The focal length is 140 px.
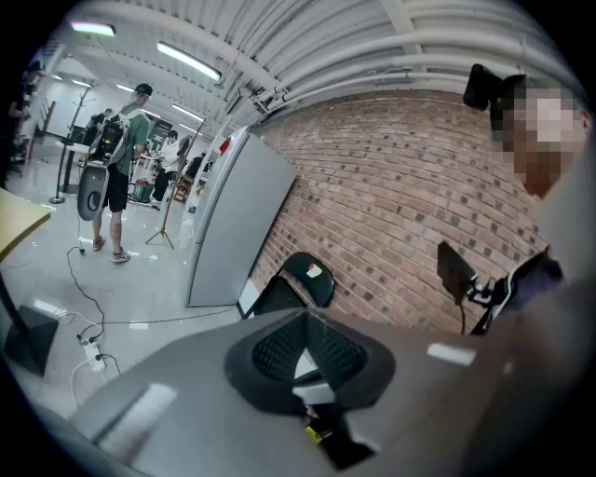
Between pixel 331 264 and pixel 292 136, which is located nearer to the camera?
pixel 331 264

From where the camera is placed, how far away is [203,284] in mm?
1024

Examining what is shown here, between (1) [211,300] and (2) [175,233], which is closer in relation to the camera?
(1) [211,300]

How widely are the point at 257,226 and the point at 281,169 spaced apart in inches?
19.77

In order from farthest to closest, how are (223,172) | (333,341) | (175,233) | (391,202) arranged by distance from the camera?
1. (175,233)
2. (223,172)
3. (391,202)
4. (333,341)

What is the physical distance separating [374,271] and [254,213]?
91.1 cm

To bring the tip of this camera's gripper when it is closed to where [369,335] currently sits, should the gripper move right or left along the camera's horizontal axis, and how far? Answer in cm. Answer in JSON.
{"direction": "right", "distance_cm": 3.0}

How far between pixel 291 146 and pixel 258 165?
0.749m

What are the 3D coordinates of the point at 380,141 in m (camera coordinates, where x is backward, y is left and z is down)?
(-0.753, -0.532, -0.645)

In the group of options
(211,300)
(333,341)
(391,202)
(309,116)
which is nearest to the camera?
(333,341)

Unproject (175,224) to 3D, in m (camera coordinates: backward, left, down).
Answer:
(-2.093, 2.304, -0.239)

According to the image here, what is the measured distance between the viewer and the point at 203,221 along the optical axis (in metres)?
0.832

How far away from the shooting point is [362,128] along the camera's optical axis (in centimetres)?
85.7

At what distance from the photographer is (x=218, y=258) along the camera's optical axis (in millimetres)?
1024

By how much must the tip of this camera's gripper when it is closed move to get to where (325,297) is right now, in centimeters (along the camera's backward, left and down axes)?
(-62.5, -13.0, 27.7)

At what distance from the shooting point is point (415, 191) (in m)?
0.585

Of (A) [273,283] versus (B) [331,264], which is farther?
(A) [273,283]

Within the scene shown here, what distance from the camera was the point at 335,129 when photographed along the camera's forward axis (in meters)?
1.032

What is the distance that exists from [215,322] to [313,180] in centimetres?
149.1

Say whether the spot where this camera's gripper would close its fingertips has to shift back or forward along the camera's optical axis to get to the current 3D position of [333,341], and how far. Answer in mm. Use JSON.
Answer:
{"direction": "back", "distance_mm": 35}

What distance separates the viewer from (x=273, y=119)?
2090 millimetres

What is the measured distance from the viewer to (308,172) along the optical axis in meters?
1.137

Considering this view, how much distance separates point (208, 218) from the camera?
84.7 cm

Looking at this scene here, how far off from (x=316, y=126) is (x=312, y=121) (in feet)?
0.488

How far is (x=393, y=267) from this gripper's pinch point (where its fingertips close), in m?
0.666

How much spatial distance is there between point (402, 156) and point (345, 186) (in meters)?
0.396

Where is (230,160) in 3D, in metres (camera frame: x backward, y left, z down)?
(-0.769, 0.440, -0.487)
